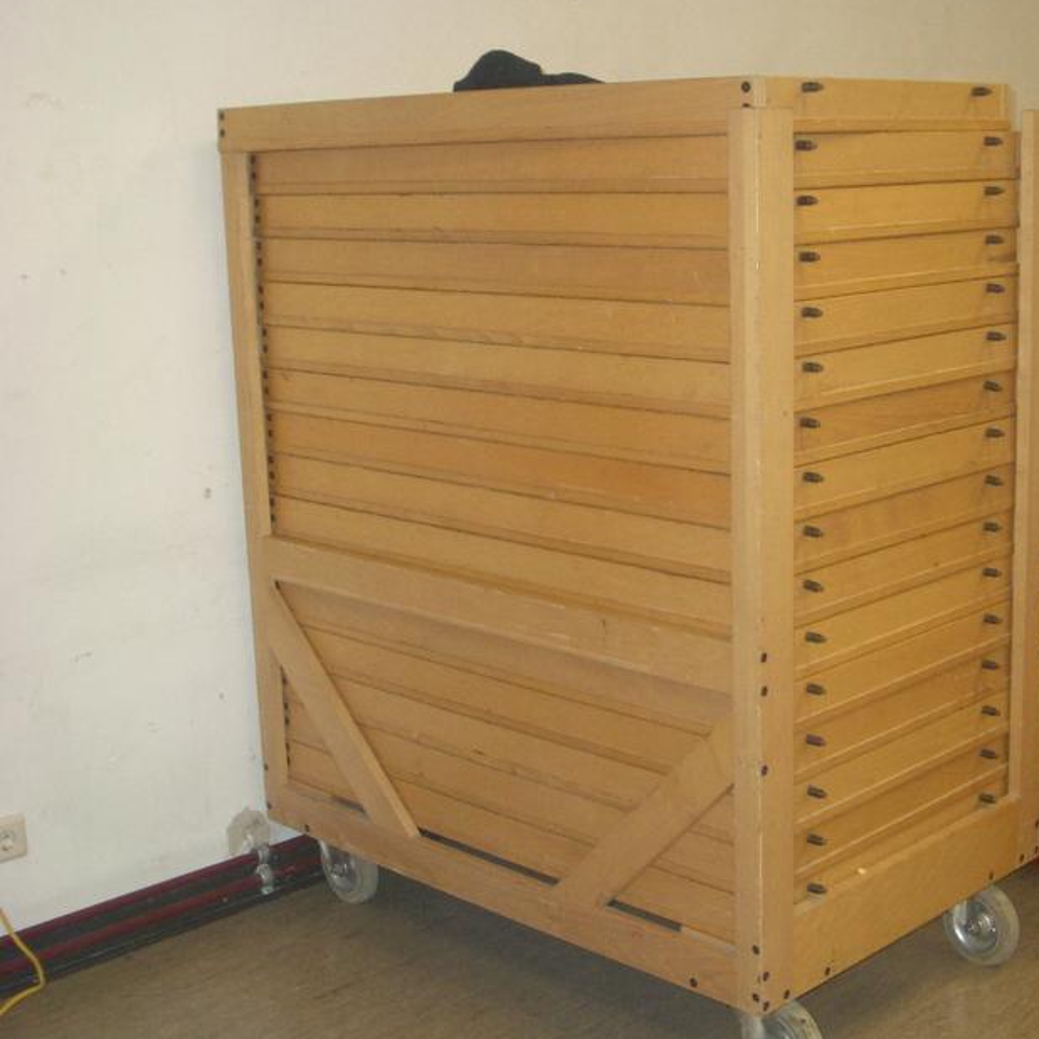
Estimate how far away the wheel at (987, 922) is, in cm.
318.6
